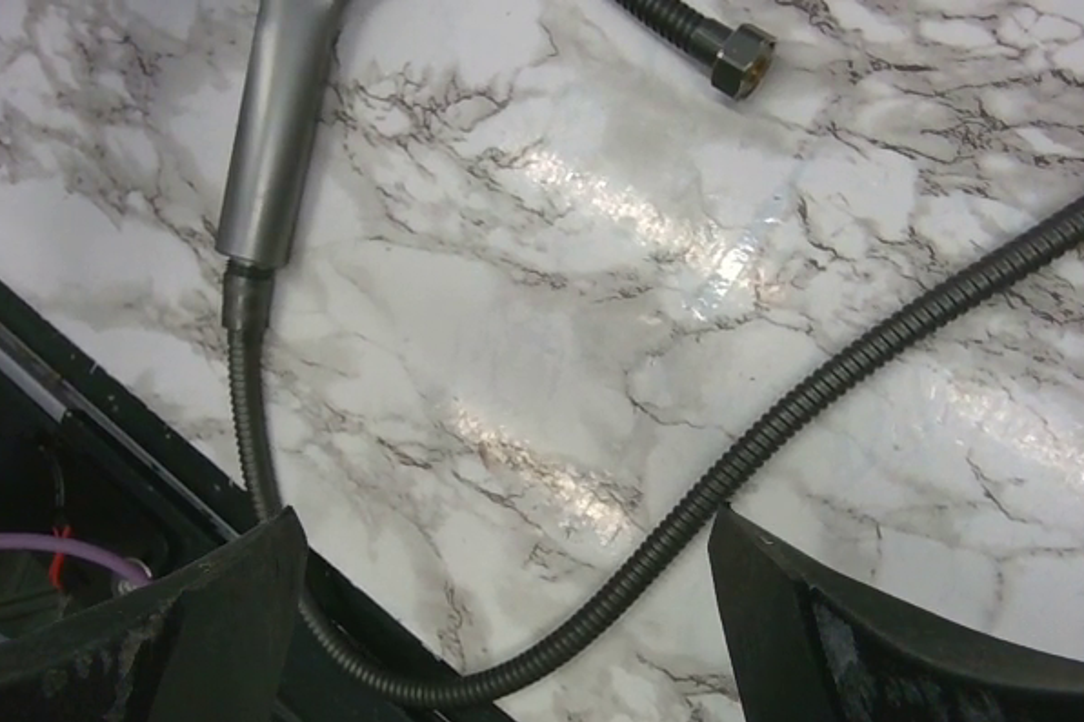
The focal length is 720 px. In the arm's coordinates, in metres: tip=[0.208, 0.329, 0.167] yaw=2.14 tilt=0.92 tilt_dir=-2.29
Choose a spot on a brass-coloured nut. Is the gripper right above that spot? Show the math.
Brass-coloured nut: at (739, 62)
Going straight down, the gripper lands at: (646, 486)
Offset right in the picture ≈ 0.040 m
Offset up in the picture ≈ 0.151 m
Picture right, in the arm's axes = (cos(yaw), sin(yaw)) = (cos(2.14), sin(2.14)) = (-0.539, 0.842)
Picture up, in the arm's axes = (-sin(yaw), cos(yaw)) = (-0.842, -0.539)
Move = offset right × picture right + offset up × picture up = 0.040 × (-0.539, 0.842) + 0.151 × (-0.842, -0.539) = (-0.149, -0.048) m
Target = tip + move = (0.208, 0.329) + (-0.149, -0.048) = (0.059, 0.281) m
Distance to move = √((-0.149)² + (-0.048)²) = 0.157 m
Lined up (within 0.02 m)? 0.157 ≥ 0.02, so no
